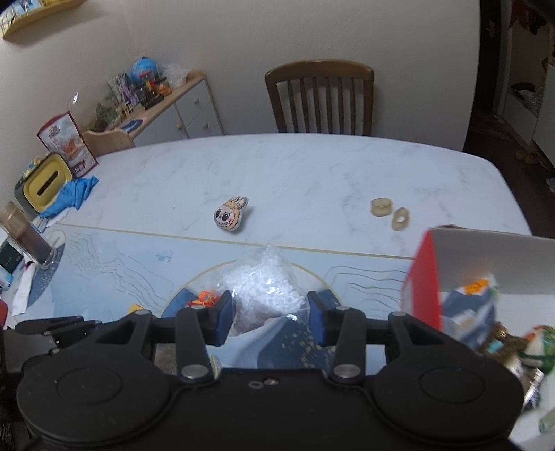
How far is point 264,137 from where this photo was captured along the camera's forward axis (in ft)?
1.824

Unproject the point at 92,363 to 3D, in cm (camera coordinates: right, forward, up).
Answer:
(-4.7, 4.9, -3.3)

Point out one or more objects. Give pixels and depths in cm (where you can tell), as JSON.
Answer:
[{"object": "plush face toy", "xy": [230, 217], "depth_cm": 37.5}, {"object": "red box", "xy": [421, 280], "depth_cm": 20.3}, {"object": "blue cloth", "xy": [74, 196], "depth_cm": 56.1}, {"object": "small orange toy", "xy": [204, 299]}, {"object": "marble table", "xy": [278, 167], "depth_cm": 47.5}, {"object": "red carton", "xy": [67, 142], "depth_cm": 59.2}]

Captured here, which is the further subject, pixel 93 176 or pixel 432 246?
pixel 93 176

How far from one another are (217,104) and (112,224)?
3.227 feet

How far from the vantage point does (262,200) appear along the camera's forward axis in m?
0.425

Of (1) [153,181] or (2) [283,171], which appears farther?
(1) [153,181]

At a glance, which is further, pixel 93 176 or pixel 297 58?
pixel 297 58

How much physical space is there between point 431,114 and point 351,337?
51.25 inches

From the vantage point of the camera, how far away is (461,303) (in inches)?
7.88

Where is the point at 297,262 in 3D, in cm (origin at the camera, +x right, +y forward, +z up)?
(3.3, 33.7, -3.3)

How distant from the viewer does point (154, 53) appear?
97.8cm

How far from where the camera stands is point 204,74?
3.484 ft

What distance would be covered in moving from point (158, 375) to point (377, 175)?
44.2cm

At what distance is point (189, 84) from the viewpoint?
3.272ft

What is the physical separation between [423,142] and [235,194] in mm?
1125

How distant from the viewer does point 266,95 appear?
1116mm

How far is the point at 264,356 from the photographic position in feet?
0.871
